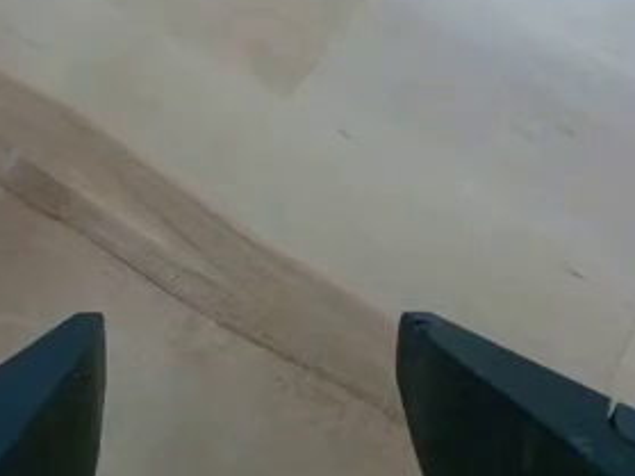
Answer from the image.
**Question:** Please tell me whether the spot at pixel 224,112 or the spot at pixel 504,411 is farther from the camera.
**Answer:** I'd go with the spot at pixel 224,112.

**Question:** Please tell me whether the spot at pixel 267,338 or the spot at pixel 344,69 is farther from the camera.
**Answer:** I'd go with the spot at pixel 344,69.

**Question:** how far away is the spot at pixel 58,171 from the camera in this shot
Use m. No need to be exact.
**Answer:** I'd estimate 0.16 m.

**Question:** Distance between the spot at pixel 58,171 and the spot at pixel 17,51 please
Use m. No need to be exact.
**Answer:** About 0.03 m.

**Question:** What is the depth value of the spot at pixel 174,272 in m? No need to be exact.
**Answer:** 0.15 m or so.

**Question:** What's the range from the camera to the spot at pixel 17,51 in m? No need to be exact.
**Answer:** Estimated at 0.17 m.

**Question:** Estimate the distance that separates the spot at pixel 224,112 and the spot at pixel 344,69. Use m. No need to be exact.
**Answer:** 0.03 m or so.

